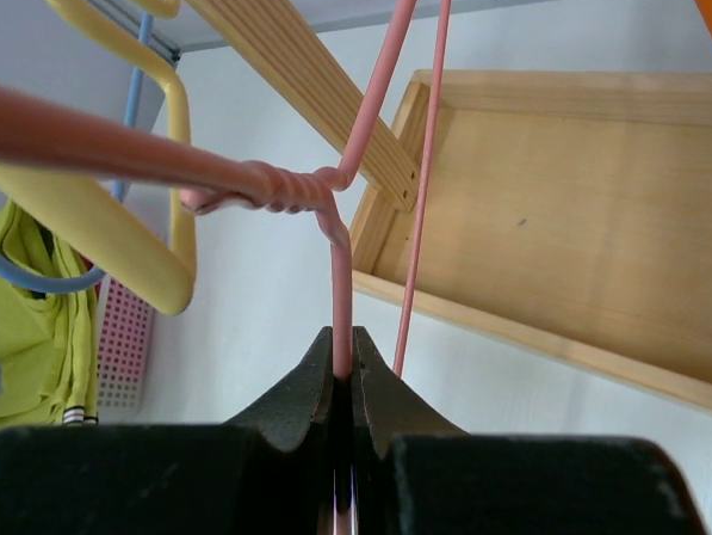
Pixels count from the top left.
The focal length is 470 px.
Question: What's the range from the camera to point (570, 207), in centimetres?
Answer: 41.1

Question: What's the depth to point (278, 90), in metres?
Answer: 0.330

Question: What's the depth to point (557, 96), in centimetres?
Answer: 41.2

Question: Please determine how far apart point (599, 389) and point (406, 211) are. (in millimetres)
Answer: 245

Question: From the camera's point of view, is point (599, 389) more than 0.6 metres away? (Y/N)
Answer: N

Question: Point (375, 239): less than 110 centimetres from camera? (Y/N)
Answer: Y

